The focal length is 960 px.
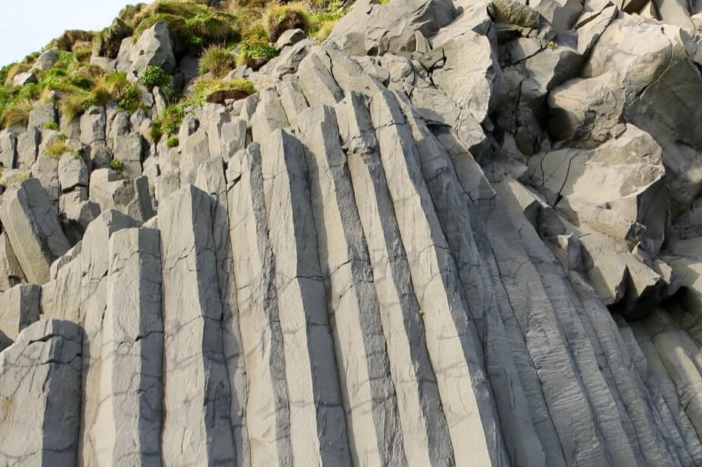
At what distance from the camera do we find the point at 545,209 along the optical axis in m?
13.6

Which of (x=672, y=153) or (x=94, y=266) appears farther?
(x=672, y=153)

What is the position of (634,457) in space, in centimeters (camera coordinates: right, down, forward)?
(317, 251, 1042)

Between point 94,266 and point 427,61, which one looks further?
point 427,61

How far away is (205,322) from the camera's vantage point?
1090cm

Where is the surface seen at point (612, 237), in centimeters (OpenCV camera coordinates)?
(387, 6, 1395)

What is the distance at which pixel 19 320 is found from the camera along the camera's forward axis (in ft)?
41.4

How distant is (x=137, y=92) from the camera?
2271 cm

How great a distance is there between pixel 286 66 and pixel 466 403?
426 inches

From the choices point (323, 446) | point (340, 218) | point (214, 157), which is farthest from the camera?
point (214, 157)

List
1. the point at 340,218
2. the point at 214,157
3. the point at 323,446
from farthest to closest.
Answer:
1. the point at 214,157
2. the point at 340,218
3. the point at 323,446

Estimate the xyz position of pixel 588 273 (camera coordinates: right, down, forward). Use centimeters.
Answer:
(334, 57, 1327)

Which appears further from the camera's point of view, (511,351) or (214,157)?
(214,157)

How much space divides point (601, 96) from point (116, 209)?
7980 millimetres

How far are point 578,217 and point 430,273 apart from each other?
4.37 meters

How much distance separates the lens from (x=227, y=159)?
12.9 meters

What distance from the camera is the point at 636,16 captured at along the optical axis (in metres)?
18.0

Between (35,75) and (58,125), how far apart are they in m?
5.18

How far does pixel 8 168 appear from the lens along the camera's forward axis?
854 inches

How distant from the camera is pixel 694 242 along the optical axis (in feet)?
49.2

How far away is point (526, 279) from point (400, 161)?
2.19 meters

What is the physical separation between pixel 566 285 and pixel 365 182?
303cm

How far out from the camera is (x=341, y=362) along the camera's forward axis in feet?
34.4
